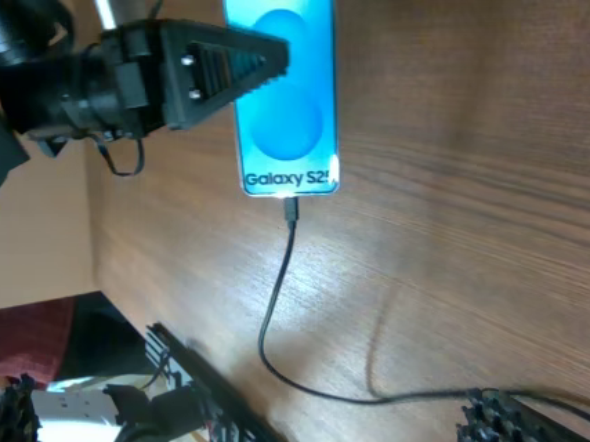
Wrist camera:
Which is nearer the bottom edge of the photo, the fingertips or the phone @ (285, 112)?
the fingertips

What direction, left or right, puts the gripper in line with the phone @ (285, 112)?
right

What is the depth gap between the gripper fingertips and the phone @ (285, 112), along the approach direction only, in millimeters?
241 mm

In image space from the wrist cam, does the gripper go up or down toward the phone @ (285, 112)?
up

